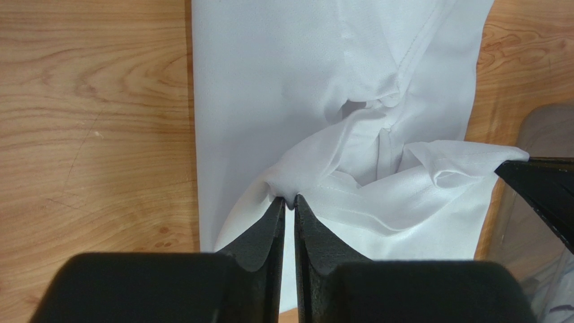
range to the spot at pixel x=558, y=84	0.334 m
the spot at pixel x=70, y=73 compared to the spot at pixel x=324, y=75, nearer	The spot at pixel x=70, y=73
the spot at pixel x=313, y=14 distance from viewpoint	0.176 m
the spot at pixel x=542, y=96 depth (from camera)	0.329 m
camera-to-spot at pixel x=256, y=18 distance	0.166 m
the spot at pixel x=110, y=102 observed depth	0.151 m
